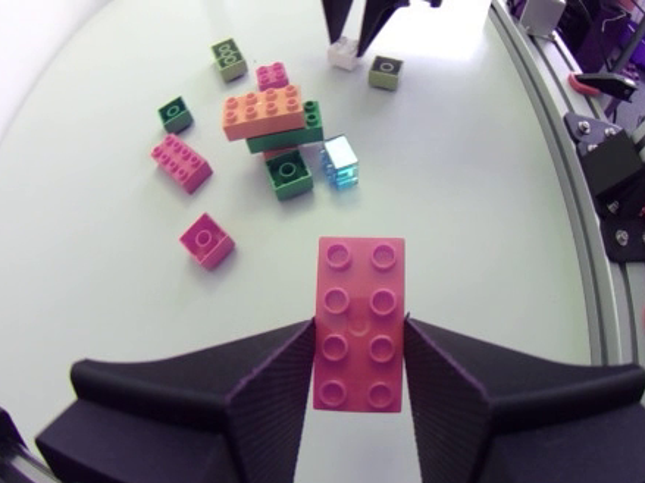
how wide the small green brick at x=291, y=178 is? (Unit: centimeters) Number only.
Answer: 3.2
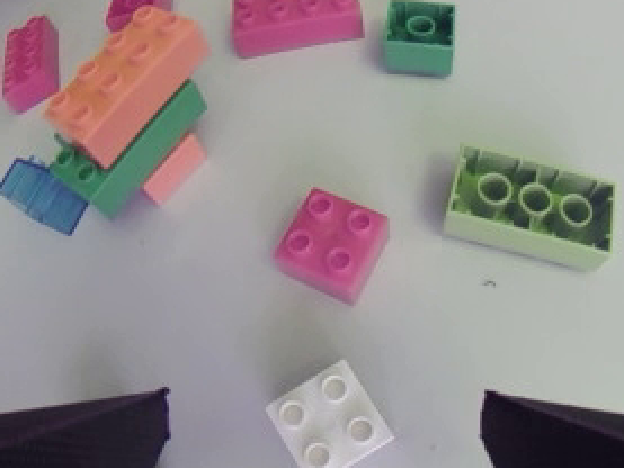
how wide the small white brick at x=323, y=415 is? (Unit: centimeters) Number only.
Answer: 3.3
